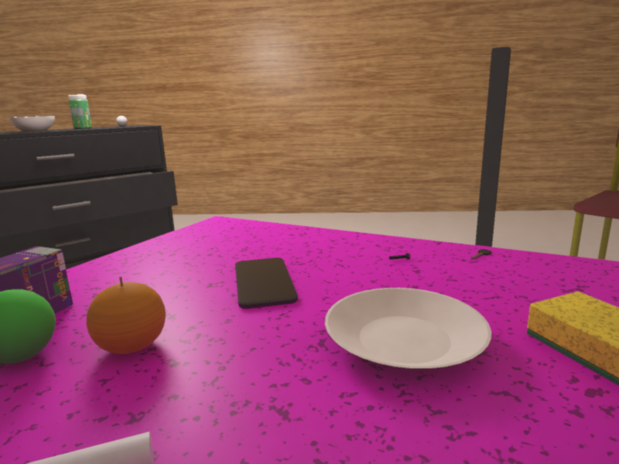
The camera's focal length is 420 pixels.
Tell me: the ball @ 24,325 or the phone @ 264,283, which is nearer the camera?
The nearer one is the ball.
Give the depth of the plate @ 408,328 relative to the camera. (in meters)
About 0.459 m from the camera.
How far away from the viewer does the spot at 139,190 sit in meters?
It's 1.604 m away.
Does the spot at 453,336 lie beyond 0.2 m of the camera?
yep
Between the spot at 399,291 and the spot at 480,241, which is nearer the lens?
The spot at 399,291 is nearer the lens.
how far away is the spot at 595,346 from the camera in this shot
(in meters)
The spot at 595,346 sits about 0.377 m away.
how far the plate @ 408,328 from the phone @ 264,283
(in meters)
Somewhere around 0.210 m.
